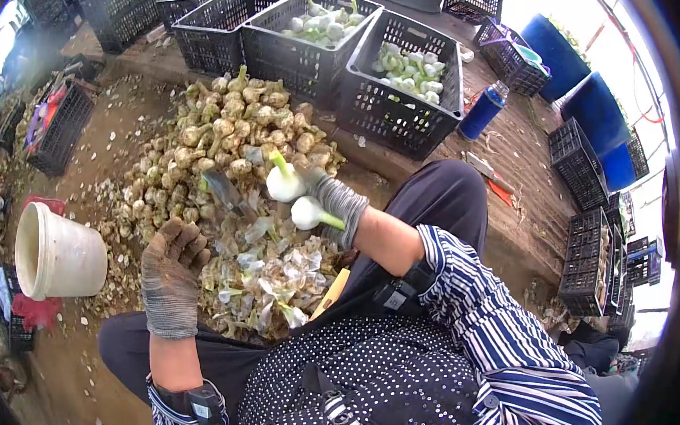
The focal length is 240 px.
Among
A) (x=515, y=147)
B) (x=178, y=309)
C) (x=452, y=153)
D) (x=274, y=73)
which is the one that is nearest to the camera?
(x=178, y=309)

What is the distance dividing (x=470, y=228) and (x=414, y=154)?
0.410 metres

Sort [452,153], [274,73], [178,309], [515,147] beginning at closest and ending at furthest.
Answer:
1. [178,309]
2. [274,73]
3. [452,153]
4. [515,147]

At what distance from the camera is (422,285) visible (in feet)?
0.950

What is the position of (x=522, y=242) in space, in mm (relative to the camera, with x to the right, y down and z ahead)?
(715, 118, 731)

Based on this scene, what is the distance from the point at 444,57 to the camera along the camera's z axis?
26.21 inches

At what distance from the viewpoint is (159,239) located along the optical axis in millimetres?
219

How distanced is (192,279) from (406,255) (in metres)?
0.290

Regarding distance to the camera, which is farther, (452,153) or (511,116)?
(511,116)

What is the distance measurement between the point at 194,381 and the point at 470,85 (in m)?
1.302

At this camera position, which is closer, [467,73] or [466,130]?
[466,130]

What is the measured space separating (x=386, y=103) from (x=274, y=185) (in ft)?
1.280

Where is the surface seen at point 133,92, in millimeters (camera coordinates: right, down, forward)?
(-965, -580, 714)

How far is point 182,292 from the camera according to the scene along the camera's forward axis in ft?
0.802

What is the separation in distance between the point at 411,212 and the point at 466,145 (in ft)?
1.963

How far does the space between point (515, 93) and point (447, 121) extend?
87.2 cm

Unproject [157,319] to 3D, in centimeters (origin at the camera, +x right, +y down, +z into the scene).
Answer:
(-20.1, 12.5, 19.4)

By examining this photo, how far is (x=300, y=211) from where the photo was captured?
1.046ft

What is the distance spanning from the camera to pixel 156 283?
0.663 feet

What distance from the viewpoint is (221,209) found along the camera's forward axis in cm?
60.6

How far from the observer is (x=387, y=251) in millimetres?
306

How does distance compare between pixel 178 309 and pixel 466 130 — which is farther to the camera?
pixel 466 130

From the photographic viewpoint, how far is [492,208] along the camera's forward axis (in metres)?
0.713
